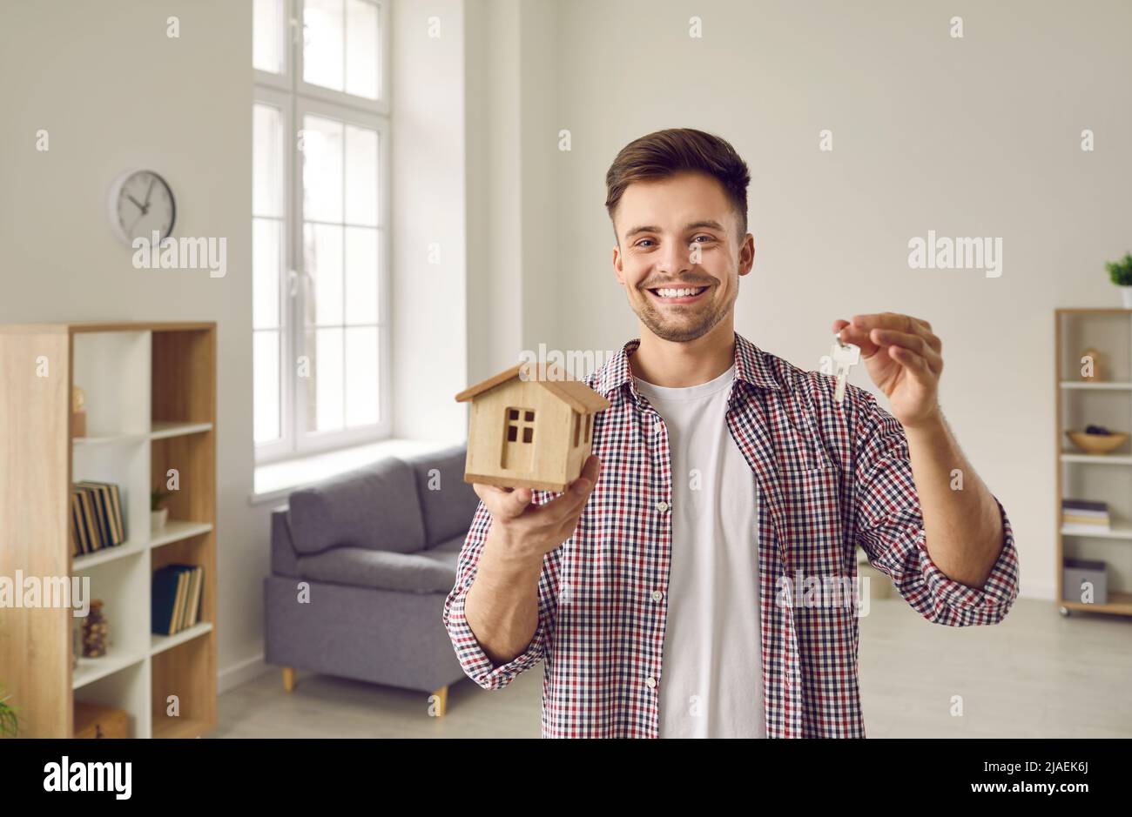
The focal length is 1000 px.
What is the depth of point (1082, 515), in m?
4.977
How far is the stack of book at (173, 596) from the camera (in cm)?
351.4
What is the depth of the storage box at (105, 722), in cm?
327.3
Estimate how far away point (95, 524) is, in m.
3.158
